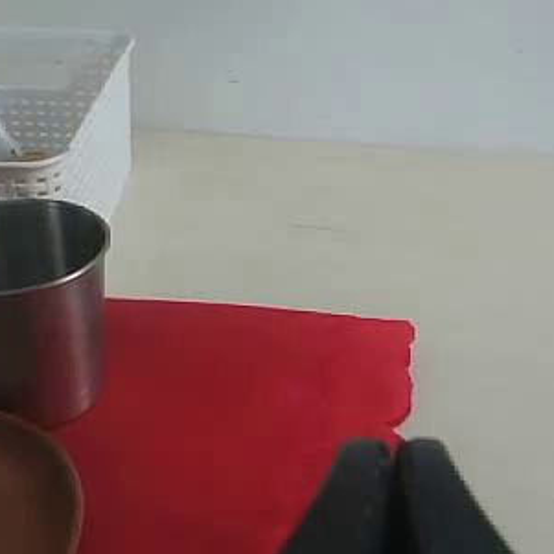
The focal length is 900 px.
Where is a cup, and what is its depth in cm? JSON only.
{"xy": [11, 269], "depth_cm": 41.7}
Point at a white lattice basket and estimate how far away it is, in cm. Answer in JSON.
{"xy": [56, 85], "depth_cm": 62.6}
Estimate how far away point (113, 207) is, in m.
0.586
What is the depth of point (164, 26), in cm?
66.3
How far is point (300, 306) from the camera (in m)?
0.505
